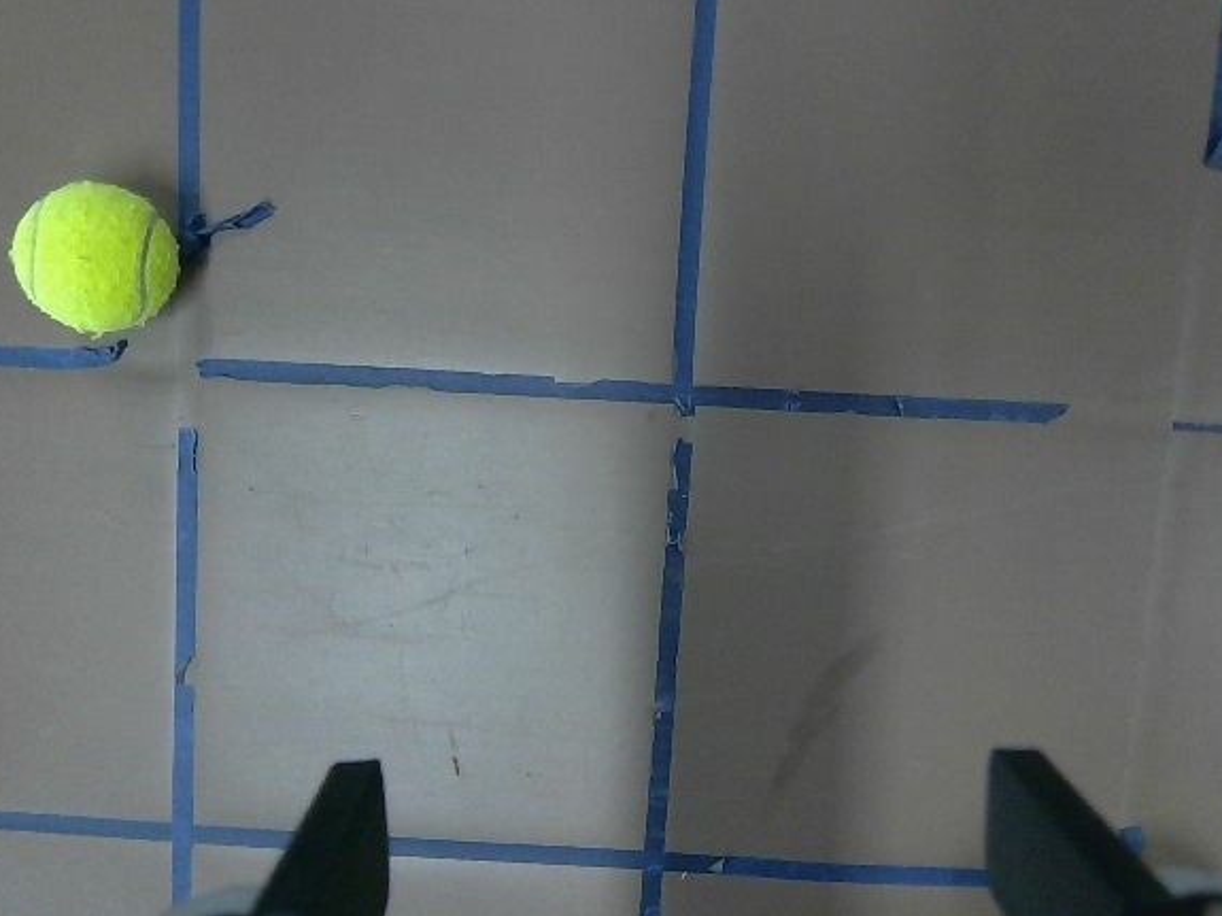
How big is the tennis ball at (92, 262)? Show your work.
Physical size ≈ 6.2 cm
Endpoints: (64, 321), (128, 192)
Size in pixels = √((128 - 64)² + (321 - 192)²) = 144 px
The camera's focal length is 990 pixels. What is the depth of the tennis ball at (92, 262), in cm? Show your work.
Distance = focal length · physical size / size in pixels = 990 · 6.2 / 144 = 42.6 cm
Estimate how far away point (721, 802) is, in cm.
49.7
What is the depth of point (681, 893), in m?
0.503
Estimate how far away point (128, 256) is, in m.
0.418
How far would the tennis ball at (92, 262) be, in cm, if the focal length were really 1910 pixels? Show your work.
Distance = focal length · physical size / size in pixels = 1910 · 6.2 / 144 = 82.2 cm
